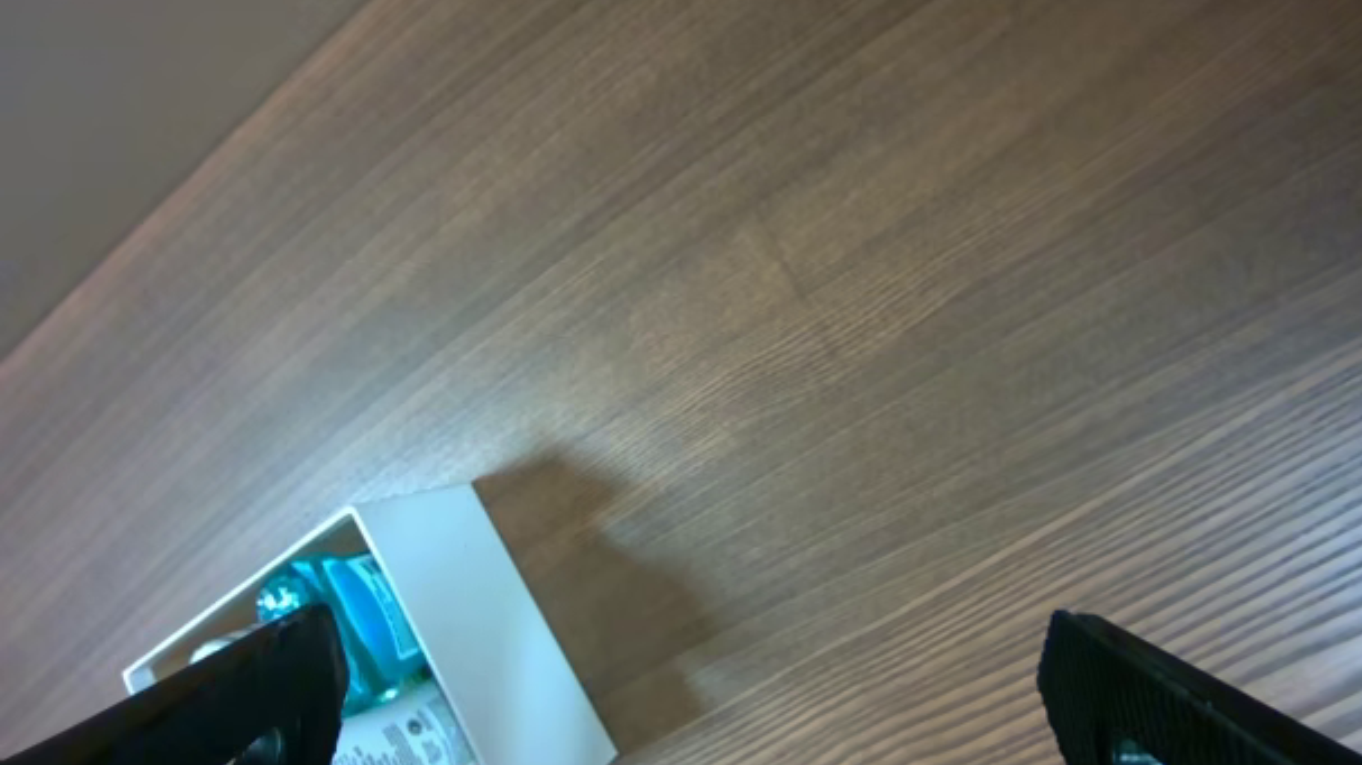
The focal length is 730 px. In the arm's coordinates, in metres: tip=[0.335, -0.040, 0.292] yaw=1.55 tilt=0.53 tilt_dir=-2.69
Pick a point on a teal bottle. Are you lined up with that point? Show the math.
Teal bottle: pixel (337, 579)
Going straight down, the gripper lands at: (858, 461)
Gap right in the image ≈ -0.238 m
Gap up in the image ≈ -0.056 m
Image right, in the arm's axes = (cos(yaw), sin(yaw)) = (cos(1.55), sin(1.55)) = (0.021, 1.000)
Image up, in the arm's axes = (-sin(yaw), cos(yaw)) = (-1.000, 0.021)
Move = gap right * image right + gap up * image up = -0.238 * (0.021, 1.000) + (-0.056) * (-1.000, 0.021) = (0.051, -0.239) m
New position = tip + move = (0.335, -0.040) + (0.051, -0.239) = (0.386, -0.279) m
Length of the move = sqrt(0.051^2 + (-0.239)^2) = 0.244 m
Lined up (within 0.02 m)? 0.244 >= 0.02, so no
